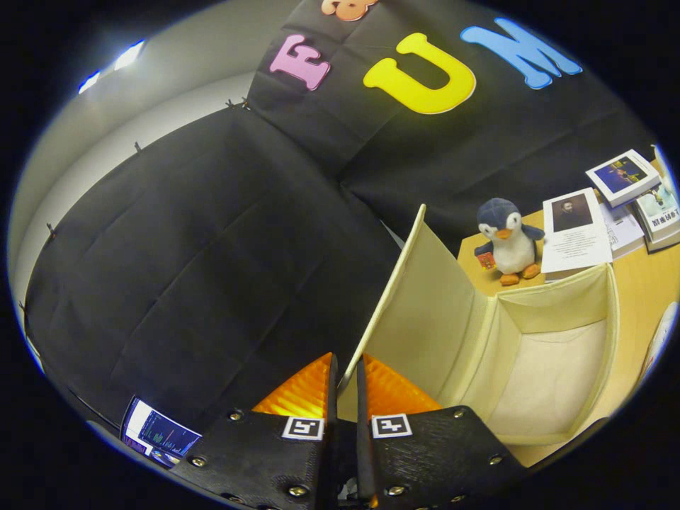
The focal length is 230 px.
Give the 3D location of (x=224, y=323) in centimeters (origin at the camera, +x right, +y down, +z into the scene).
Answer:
(-36.3, 24.1, 63.7)

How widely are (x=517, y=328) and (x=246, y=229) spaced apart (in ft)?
2.718

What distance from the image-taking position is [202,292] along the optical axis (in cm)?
62.9

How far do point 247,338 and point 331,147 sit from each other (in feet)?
3.040

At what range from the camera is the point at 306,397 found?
8.7cm

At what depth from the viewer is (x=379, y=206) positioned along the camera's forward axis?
104.6 cm

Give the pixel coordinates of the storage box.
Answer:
(552, 382)

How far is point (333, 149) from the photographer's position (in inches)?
36.75

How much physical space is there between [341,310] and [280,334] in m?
0.259

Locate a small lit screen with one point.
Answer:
[159,433]

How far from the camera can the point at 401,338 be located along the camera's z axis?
6.81 inches

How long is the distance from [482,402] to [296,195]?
3.048 ft

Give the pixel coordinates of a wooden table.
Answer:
(644, 282)

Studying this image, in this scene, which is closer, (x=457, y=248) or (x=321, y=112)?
(x=321, y=112)

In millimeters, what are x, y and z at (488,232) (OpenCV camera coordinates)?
(324, -60, 435)

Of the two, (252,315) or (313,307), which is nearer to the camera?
(252,315)

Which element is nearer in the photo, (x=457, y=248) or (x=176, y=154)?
(x=176, y=154)

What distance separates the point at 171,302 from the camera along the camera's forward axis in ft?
1.859

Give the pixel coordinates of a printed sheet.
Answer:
(574, 230)

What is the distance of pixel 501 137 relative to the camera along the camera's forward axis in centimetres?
49.8

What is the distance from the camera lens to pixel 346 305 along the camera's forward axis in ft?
2.881

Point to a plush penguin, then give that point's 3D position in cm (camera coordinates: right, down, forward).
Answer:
[508,241], at (36.9, -3.9, 41.3)
